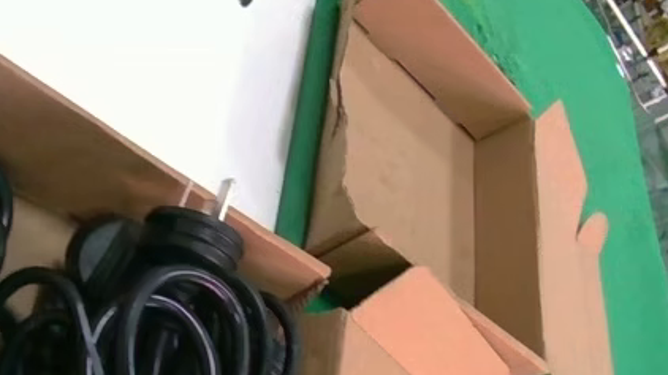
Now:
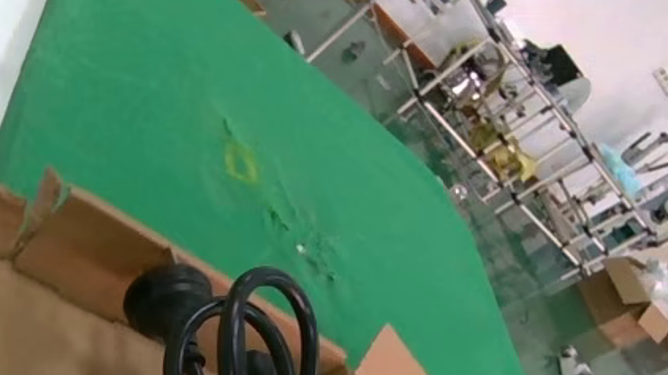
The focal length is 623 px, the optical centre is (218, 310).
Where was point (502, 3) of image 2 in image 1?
out of view
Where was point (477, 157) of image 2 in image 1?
[648, 56]
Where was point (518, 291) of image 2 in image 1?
[661, 214]
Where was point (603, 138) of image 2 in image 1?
out of view
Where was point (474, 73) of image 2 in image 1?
out of view
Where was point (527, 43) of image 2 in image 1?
out of view
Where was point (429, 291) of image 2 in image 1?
[584, 118]
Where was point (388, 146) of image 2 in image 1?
[569, 0]
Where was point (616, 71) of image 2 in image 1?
out of view
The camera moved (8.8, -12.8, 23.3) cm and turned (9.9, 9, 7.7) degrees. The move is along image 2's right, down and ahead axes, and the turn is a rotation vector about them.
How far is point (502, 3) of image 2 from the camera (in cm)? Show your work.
Same point in image 1: out of view, so can't triangulate
Estimated depth ~ 401.6 cm
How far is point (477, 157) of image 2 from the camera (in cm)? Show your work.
Same point in image 1: (648, 56)
Lens distortion: small
With the camera's turn undone = (648, 56) rotated by (-9.9, -9, -7.7) degrees = (473, 148)
Parallax in y = 148 - 157 = -9 px, too small to triangulate
Estimated depth ~ 444.3 cm
